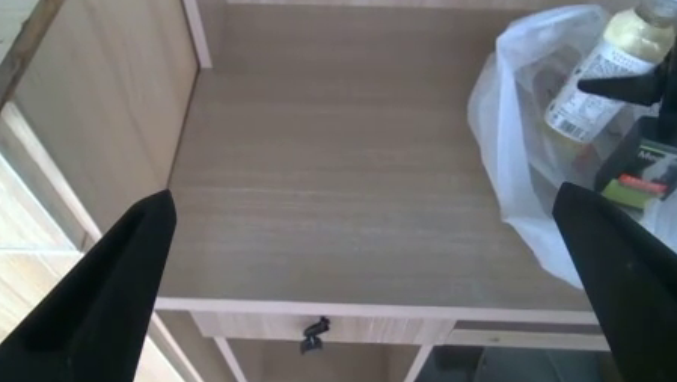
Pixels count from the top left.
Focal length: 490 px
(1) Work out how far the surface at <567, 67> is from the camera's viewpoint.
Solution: 61 cm
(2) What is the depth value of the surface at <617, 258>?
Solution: 11 cm
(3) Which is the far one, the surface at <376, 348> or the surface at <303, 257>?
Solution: the surface at <376, 348>
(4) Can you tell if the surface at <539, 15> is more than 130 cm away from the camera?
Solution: no
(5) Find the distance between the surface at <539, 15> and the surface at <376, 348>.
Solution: 72 cm
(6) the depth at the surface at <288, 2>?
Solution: 72 cm
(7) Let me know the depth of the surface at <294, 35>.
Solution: 68 cm
